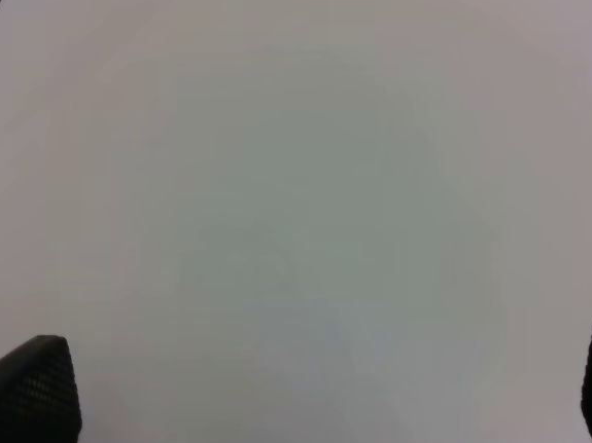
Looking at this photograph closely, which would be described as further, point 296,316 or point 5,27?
point 5,27

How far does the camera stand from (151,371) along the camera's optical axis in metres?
0.368

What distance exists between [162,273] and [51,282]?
0.220 ft

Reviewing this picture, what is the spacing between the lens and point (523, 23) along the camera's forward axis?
53.3cm

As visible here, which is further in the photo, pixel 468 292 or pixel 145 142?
pixel 145 142

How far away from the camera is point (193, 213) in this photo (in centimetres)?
42.6

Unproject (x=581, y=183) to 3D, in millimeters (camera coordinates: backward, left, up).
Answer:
(-444, -202, 27)

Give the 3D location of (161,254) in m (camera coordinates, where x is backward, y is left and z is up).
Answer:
(-0.409, 0.087, -0.021)

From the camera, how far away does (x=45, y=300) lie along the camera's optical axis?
39.1 cm

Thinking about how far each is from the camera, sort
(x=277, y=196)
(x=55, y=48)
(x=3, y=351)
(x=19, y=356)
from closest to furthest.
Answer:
(x=19, y=356) < (x=3, y=351) < (x=277, y=196) < (x=55, y=48)

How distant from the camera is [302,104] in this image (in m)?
0.479

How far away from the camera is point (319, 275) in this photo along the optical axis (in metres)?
0.403

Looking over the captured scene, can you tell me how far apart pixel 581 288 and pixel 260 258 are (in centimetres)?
20.7

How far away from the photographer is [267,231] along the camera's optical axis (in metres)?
0.420

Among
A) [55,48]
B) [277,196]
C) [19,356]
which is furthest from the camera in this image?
[55,48]

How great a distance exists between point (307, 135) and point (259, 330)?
0.515ft

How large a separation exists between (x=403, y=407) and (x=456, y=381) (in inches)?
1.42

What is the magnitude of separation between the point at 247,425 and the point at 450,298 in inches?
5.79

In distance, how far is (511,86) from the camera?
0.493 meters

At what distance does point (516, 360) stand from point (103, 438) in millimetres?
241

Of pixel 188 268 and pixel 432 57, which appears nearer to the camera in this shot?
pixel 188 268

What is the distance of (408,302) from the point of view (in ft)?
1.291

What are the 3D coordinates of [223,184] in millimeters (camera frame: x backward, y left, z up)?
(-440, 50, 26)
